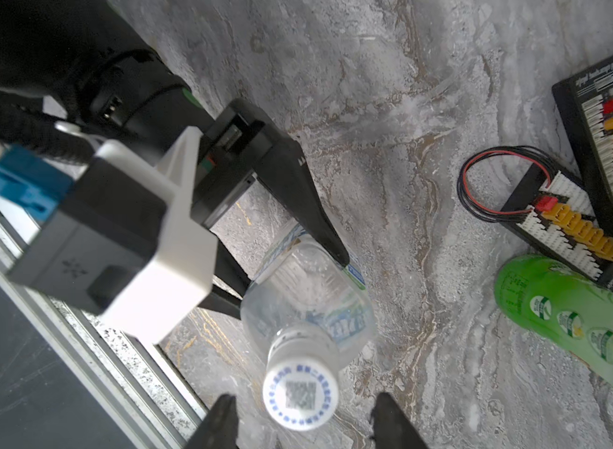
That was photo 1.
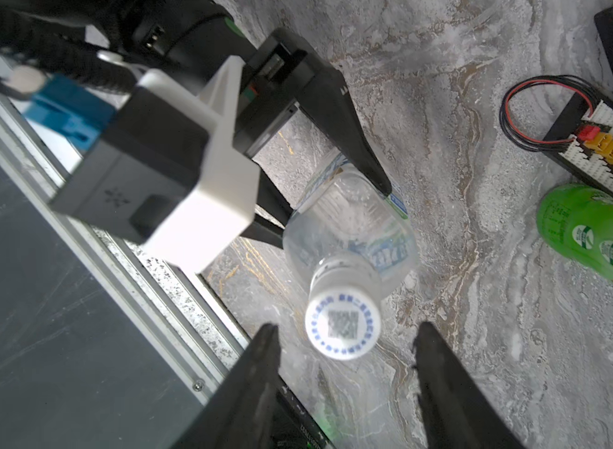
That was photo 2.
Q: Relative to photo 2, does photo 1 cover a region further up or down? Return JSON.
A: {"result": "up"}
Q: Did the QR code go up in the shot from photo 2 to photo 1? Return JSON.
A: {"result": "no"}
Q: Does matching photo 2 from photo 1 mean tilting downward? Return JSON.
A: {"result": "yes"}
